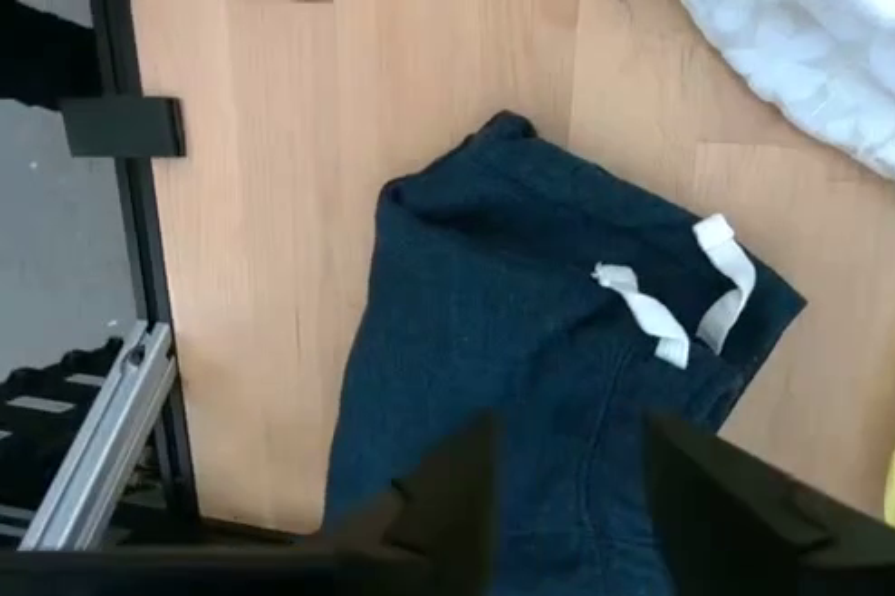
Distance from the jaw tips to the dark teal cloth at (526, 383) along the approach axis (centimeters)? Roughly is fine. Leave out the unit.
11
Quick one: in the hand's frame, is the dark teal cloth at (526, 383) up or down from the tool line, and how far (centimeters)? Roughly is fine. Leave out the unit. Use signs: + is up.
-4
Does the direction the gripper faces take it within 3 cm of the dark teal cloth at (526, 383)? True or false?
false
